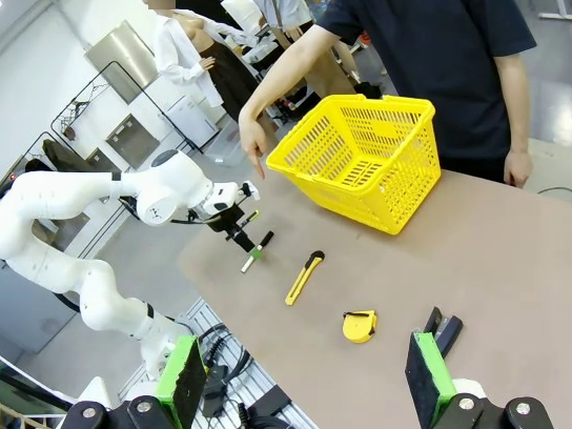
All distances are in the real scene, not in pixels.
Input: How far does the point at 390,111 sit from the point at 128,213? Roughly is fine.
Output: approximately 422 cm
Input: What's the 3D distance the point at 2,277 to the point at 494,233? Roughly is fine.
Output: approximately 419 cm
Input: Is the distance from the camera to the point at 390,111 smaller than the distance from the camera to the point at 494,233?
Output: no
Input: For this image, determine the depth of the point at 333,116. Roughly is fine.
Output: approximately 96 cm
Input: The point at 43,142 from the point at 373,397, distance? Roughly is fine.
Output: approximately 419 cm
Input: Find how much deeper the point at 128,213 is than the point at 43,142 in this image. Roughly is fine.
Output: approximately 90 cm
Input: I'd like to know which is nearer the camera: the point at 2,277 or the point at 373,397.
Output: the point at 373,397
